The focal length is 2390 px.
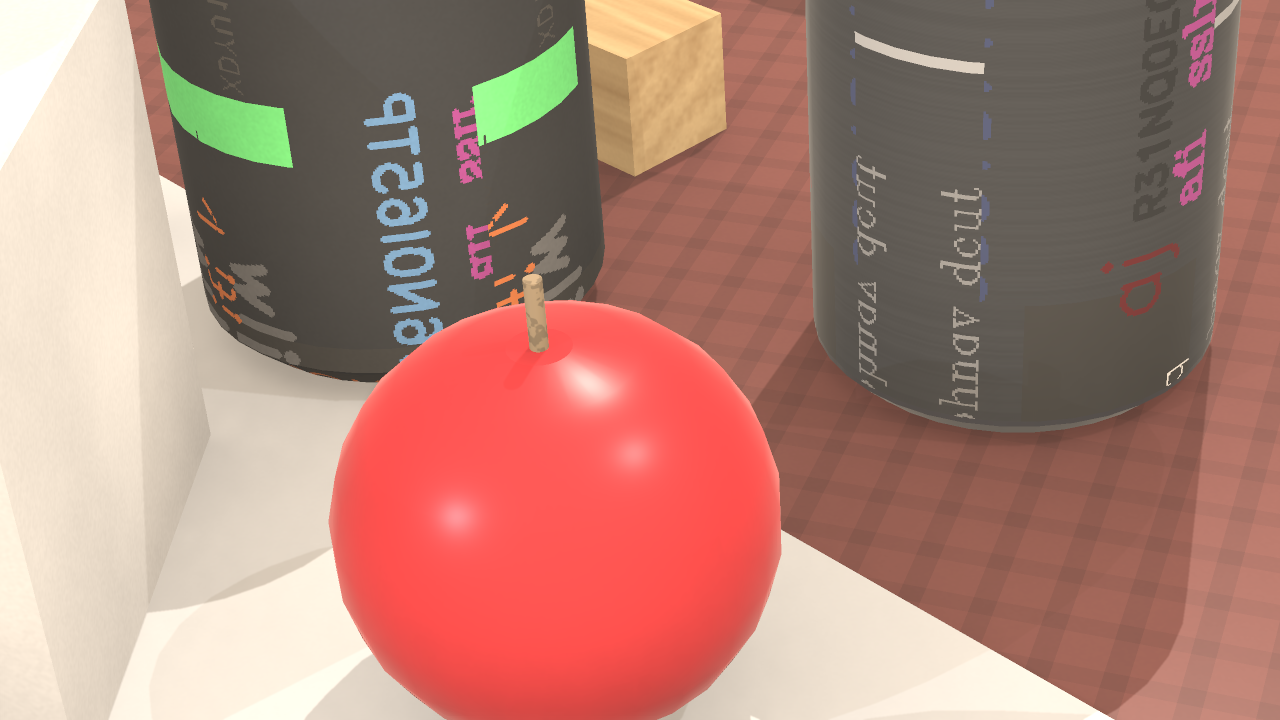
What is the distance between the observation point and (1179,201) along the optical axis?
0.360 meters

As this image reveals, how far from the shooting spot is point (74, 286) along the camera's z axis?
0.322 metres

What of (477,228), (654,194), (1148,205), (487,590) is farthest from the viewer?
(654,194)

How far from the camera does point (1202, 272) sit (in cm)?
37.4

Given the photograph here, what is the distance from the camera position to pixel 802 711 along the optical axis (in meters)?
0.327

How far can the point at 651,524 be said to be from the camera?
0.962 ft

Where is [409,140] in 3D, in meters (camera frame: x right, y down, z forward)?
(-0.036, -0.034, 0.369)

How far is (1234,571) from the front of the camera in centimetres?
34.8

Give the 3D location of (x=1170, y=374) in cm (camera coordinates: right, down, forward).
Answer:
(8.4, 0.2, 37.8)

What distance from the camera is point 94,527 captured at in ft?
1.079

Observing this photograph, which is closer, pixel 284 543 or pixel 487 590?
pixel 487 590

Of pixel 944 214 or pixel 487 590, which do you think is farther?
pixel 944 214

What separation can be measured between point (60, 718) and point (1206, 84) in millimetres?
186

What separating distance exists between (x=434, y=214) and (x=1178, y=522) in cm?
12.4

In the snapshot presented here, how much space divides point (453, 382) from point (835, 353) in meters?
0.104

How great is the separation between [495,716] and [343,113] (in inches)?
4.20

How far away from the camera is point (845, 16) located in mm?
352

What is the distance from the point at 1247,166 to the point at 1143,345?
0.089 metres

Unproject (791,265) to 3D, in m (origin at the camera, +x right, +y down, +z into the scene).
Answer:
(0.027, -0.017, 0.425)

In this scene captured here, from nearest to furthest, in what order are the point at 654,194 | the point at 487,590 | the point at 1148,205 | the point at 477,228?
the point at 487,590, the point at 1148,205, the point at 477,228, the point at 654,194

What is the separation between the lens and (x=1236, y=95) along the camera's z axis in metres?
0.468

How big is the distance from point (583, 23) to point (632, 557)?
12.7cm

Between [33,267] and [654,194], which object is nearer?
[33,267]
